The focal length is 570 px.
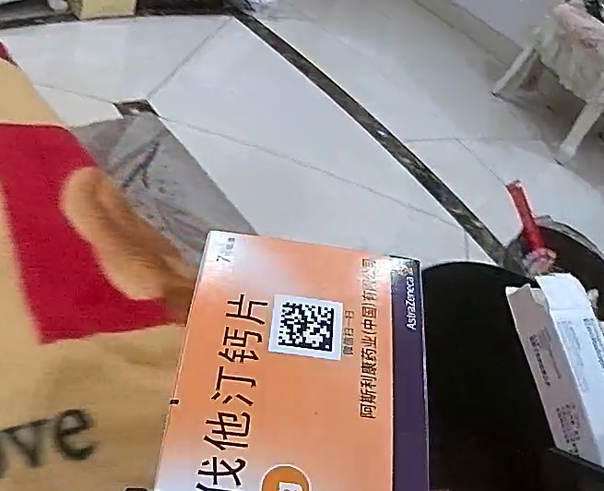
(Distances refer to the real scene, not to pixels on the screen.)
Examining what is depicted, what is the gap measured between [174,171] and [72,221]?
2.963 ft

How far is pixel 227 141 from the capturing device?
1.252 metres

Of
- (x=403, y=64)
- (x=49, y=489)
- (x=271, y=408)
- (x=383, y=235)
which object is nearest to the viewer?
(x=271, y=408)

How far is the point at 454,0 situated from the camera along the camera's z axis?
2775mm

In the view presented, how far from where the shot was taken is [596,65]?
1.692 meters

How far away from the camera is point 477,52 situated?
8.423ft

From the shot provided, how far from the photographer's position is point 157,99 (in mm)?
1311

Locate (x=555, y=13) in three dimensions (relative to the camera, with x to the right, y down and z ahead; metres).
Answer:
(0.910, -0.894, 1.826)

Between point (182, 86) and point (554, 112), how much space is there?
1695 millimetres

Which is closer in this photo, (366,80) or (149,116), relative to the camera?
(149,116)

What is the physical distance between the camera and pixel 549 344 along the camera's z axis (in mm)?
197

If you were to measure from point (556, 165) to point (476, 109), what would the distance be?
345 mm

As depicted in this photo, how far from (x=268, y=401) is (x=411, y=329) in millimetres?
39

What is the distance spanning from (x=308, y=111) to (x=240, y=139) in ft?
0.939

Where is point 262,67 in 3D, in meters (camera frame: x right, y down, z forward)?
(-0.111, -0.523, 1.607)

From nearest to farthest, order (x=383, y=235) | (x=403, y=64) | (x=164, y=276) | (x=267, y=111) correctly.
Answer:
(x=164, y=276), (x=383, y=235), (x=267, y=111), (x=403, y=64)

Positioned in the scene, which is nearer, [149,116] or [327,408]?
[327,408]

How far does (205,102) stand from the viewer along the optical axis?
1.354 m

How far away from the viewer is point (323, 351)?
122 millimetres

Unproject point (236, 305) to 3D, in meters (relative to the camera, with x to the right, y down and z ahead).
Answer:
(-0.015, 0.013, 0.128)

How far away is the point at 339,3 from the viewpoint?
2.415 m

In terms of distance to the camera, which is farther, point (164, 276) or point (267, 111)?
point (267, 111)

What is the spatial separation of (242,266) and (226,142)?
1.151 metres
